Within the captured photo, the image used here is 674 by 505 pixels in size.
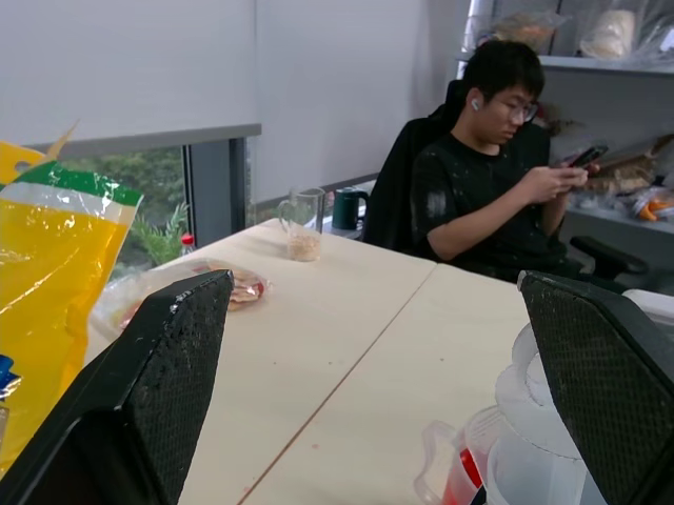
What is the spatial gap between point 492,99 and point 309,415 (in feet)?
2.931

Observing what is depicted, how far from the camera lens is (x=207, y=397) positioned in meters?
0.086

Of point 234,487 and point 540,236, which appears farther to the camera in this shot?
point 540,236

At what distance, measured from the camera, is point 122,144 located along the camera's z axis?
2.566 ft

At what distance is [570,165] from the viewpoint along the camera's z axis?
96.6cm

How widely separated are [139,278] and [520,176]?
95.1 cm

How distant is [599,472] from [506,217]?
3.186ft

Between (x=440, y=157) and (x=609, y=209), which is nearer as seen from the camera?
(x=440, y=157)

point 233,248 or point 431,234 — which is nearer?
point 233,248

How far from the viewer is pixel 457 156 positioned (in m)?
1.068

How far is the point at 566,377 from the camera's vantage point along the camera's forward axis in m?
0.084

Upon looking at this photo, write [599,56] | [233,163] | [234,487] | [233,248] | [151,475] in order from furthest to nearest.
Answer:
[599,56] → [233,163] → [233,248] → [234,487] → [151,475]

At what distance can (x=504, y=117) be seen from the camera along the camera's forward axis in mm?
1001

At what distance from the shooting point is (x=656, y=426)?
6.1 cm

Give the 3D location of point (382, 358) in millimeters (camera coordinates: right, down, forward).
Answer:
(53, 125, 499)

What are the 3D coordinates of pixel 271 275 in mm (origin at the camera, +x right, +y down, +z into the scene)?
(-109, 34, 673)

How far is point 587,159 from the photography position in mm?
964

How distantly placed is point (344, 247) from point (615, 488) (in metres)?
0.737

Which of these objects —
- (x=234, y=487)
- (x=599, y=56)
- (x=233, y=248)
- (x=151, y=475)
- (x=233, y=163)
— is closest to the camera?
(x=151, y=475)

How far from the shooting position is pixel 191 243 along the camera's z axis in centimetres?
106.4

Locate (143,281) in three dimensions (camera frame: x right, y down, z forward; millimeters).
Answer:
(-246, 34, 521)

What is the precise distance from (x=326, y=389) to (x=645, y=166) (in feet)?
4.742

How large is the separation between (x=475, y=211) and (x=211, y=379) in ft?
3.256
